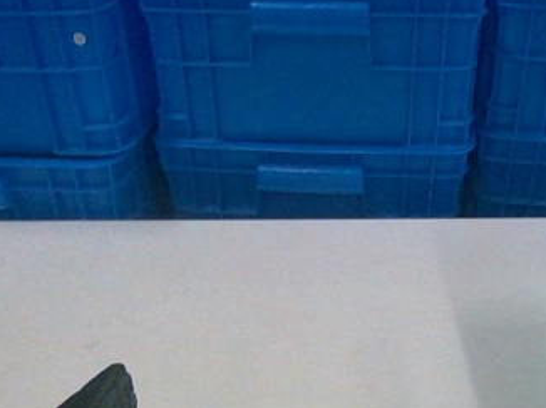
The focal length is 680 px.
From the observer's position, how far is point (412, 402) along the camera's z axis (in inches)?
16.70

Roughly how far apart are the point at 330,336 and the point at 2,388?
0.222 metres

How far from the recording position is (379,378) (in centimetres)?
44.6

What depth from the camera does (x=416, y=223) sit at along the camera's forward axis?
0.617 metres

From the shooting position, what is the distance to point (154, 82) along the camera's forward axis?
2.238ft

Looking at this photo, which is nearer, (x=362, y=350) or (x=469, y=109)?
(x=362, y=350)

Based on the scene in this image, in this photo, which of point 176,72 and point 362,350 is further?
point 176,72

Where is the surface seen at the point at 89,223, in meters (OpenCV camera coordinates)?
(-0.165, 0.018, 0.648)

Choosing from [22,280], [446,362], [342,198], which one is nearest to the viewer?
[446,362]

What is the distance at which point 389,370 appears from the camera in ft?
1.482

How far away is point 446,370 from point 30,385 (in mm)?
278

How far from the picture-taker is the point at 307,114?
25.24 inches

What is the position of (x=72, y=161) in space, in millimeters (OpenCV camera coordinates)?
(-178, -38, 640)

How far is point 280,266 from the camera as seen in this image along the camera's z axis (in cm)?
57.0

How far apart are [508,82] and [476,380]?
325mm

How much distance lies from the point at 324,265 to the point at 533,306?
0.173 meters

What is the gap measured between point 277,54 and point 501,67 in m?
0.215

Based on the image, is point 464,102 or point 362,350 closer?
point 362,350

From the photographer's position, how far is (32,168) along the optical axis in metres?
0.646

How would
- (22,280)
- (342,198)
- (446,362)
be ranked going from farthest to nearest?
(342,198), (22,280), (446,362)

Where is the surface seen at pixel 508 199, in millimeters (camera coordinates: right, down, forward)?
(248, -4, 693)

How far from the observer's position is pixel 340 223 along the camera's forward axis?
62.5 cm

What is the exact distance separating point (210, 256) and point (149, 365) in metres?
0.132
